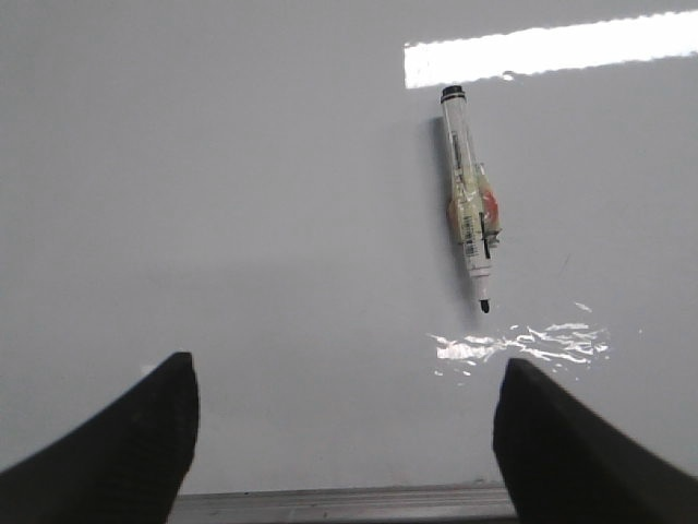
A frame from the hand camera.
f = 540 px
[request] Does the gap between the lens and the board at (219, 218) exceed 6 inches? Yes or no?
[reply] yes
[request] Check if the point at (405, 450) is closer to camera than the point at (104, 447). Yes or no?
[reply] no
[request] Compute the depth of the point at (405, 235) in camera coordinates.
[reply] approximately 13.6 inches
